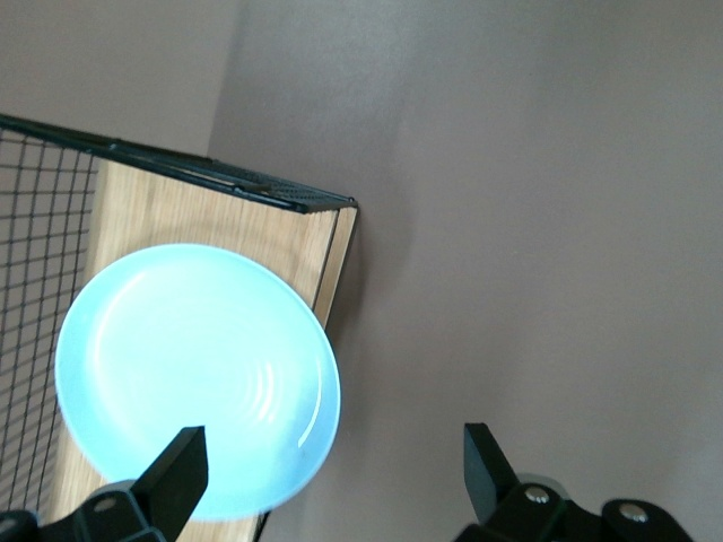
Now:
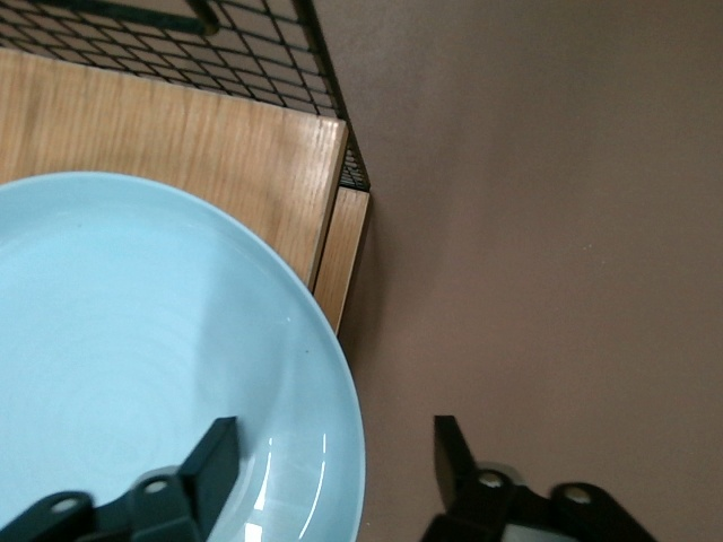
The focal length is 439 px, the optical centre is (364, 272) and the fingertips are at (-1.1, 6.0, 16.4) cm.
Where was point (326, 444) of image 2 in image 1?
[320, 388]
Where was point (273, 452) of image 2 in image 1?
[292, 390]
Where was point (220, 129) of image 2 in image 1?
[262, 212]
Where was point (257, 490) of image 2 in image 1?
[283, 409]
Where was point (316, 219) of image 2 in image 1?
[318, 267]
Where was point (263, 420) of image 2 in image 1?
[287, 374]
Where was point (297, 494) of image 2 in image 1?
[304, 413]
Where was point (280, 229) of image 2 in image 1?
[297, 271]
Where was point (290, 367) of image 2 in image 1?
[302, 348]
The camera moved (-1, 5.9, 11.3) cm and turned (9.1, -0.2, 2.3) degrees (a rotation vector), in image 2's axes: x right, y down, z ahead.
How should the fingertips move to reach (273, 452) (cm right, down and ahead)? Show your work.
In image 1: (292, 390)
Lens distortion: small
With the camera's turn undone = (292, 390) rotated by (-9.1, 0.2, -2.3) degrees = (296, 472)
Shift in x = 296 - 273 = 23 px
Pixels from centre = 296 - 364 = -68 px
Depth = (focal length * move right - pixels from centre * move ahead) / shift = (439 * (-1) - (-68) * 11.3) / 23 = (-439 - (-768.4)) / 23 = 329.4 / 23 = 14.3 cm
Right of the camera = (x - centre x) * depth / focal length = (273 - 364) * 14.3 / 439 = -3.0 cm
Down from the camera = (y - centre y) * depth / focal length = (452 - 272) * 14.3 / 439 = 5.9 cm
From the fingertips = (right, down, depth) - fingertips = (-3.0, 5.9, 14.3) - (-1.1, 6.0, 16.4) = (-1.9, -0.1, -2.1) cm
Between the fingers? yes
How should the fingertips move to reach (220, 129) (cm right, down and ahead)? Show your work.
In image 1: (262, 212)
Lens distortion: small
With the camera's turn undone = (262, 212) rotated by (-9.1, 0.2, -2.3) degrees = (264, 286)
Shift in y = 286 - 129 = 157 px
Pixels from centre = 286 - 272 = 14 px
Depth = (focal length * move down - pixels from centre * move ahead) / shift = (439 * 5.9 - 14 * 11.3) / 157 = (2590.1 - 158.2) / 157 = 2431.9 / 157 = 15.5 cm
Right of the camera = (x - centre x) * depth / focal length = (220 - 364) * 15.5 / 439 = -5.1 cm
Down from the camera = (y - centre y) * depth / focal length = (129 - 272) * 15.5 / 439 = -5.0 cm
From the fingertips = (right, down, depth) - fingertips = (-5.1, -5.0, 15.5) - (-1.1, 6.0, 16.4) = (-4.0, -11.0, -0.9) cm
Between the fingers? no
